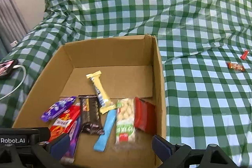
How far away does the blue stick near x=105, y=130 sit from the point where this was shot in inches? A rough figure will do.
That's 12 in.
Please tell me the depth of the dark chocolate bar near x=91, y=112 as seen from the camera. (Unit: inches) A rough figure will do.
13 in from the camera.
Between the yellow bar near x=100, y=91 and the red packet near x=144, y=115, what's closest to the camera?
I'd say the red packet.
What is the depth value of the red bag near x=64, y=122 in inches? A rough figure will do.
It's 13 in away.
